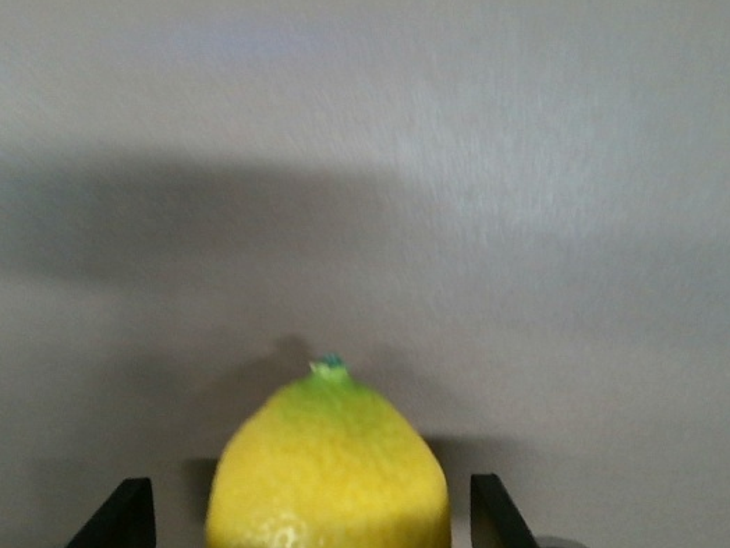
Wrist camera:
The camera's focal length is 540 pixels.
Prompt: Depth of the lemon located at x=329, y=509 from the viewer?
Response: about 10.7 cm

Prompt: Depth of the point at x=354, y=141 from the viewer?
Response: about 14.0 cm

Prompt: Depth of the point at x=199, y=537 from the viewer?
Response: about 15.5 cm

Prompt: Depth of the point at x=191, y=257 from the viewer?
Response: about 14.2 cm

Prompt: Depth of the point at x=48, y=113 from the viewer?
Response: about 13.5 cm

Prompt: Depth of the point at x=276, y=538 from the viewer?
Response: about 10.5 cm

